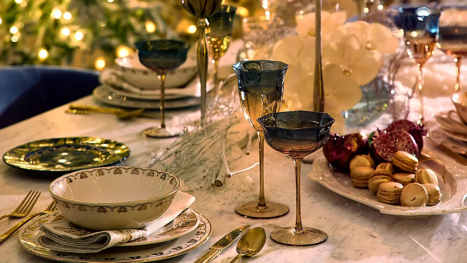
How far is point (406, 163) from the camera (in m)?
1.507
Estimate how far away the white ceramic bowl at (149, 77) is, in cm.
212.2
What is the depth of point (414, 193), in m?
1.423
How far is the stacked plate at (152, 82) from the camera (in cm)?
211.9
